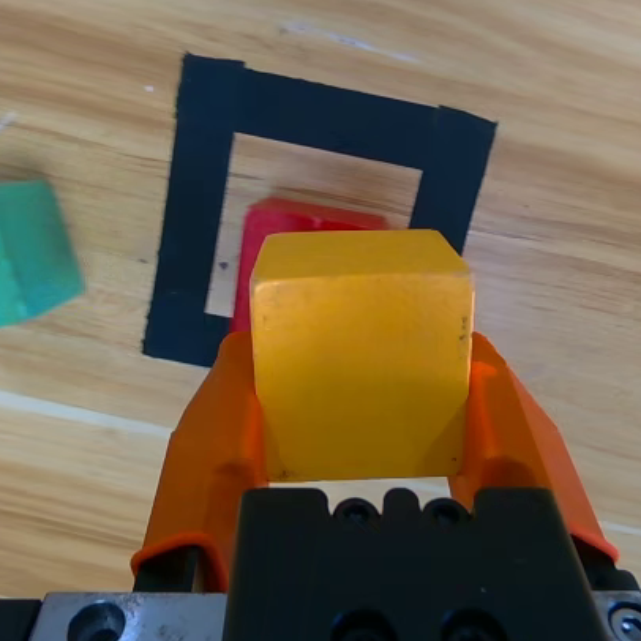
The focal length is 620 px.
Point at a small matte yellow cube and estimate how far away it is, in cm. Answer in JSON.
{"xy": [363, 314], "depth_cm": 10.7}
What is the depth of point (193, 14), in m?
0.193
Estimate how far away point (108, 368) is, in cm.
22.5
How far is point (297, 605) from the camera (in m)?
0.066
